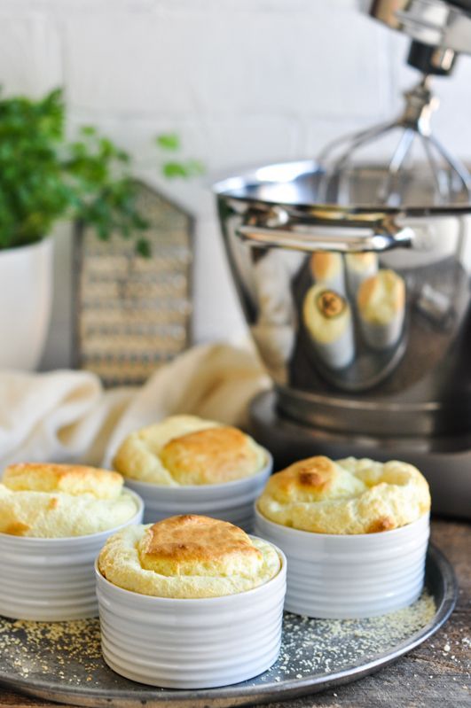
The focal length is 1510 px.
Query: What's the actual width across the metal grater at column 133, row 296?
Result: about 9.9 cm
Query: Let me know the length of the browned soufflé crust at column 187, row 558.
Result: about 9.2 cm
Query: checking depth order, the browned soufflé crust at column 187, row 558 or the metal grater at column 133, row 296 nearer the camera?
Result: the browned soufflé crust
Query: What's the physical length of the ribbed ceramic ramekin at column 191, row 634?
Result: about 8.9 cm
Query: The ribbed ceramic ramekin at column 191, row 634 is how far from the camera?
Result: about 75.1 cm
